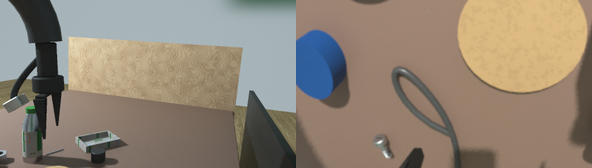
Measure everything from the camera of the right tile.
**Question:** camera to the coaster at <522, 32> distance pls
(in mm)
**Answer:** approximately 165 millimeters

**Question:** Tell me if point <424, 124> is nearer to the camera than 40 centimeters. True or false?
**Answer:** true

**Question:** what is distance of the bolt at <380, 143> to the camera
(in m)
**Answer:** approximately 0.255 meters

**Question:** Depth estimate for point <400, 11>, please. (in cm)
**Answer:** approximately 18.4 centimeters

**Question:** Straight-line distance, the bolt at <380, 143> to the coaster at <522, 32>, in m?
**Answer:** approximately 0.181 meters

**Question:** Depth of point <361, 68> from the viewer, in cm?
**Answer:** approximately 22.3 centimeters

